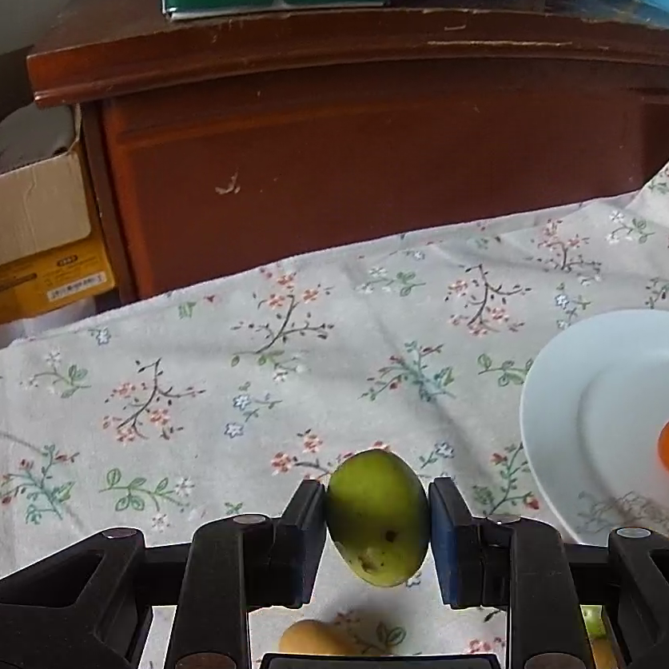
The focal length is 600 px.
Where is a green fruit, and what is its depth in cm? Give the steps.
Location: (379, 518)
Edges: (365, 450), (392, 587)
Size in the image = √((392 − 365)² + (587 − 450)²) = 140 px
Real size ≈ 3.7 cm
Depth = focal length × real size ÷ size in the image = 600 × 3.7 ÷ 140 = 15.9 cm
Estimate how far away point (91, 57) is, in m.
0.234
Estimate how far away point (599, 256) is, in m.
0.419
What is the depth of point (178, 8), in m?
0.245
